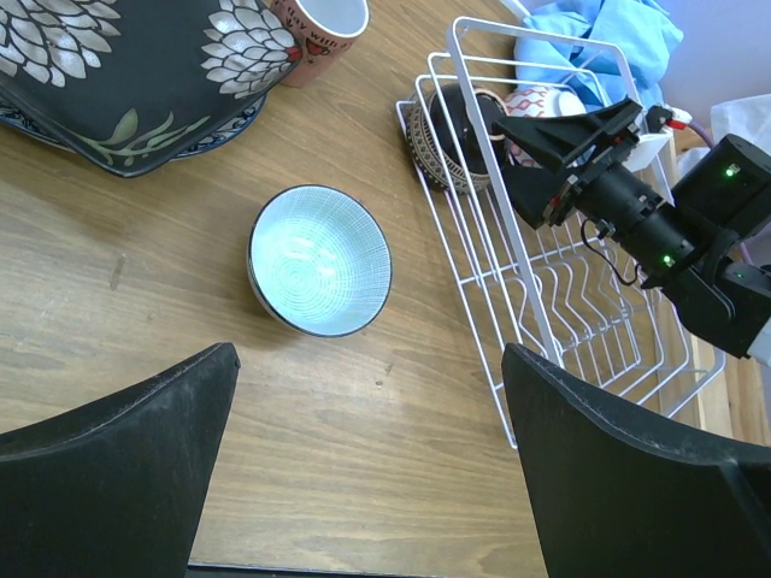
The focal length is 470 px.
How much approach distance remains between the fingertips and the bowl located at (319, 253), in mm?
191 mm forward.
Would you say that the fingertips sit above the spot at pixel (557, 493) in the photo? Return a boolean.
True.
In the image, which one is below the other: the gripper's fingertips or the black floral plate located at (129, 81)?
The gripper's fingertips appear below the black floral plate located at (129, 81) in the image.
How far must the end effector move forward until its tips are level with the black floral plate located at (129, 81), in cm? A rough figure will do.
20 cm from the fingertips.
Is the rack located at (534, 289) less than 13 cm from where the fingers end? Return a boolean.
False
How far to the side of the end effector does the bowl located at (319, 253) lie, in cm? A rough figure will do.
Should be 5 cm left.
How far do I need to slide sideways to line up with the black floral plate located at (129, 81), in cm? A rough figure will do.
Estimate: 15 cm left.
